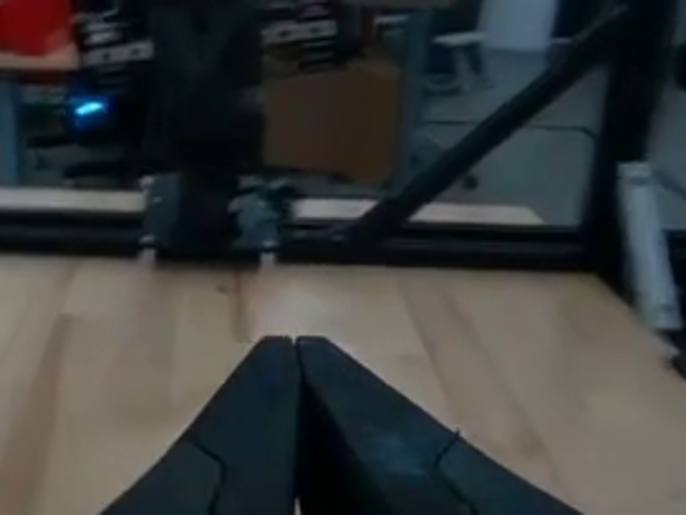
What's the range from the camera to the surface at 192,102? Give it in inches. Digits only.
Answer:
21.2
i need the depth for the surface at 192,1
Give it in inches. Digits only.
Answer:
21.1
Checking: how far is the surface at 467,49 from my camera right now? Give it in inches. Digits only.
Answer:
180.3
